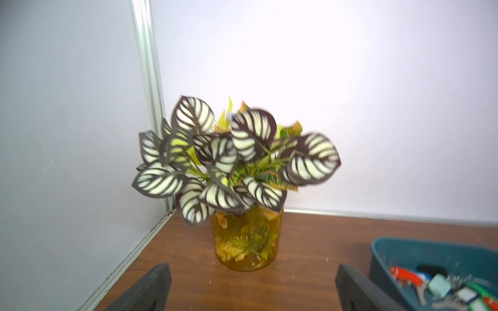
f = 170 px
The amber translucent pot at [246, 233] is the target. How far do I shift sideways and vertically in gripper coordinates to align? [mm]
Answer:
5 mm to the left / 156 mm down
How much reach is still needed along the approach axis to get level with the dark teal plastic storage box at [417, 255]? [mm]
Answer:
~172 mm
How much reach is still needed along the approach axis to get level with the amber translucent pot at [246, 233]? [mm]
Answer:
~171 mm
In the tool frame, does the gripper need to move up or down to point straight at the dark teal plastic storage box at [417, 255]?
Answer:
down
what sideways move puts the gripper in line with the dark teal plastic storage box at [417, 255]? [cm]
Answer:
33 cm to the right
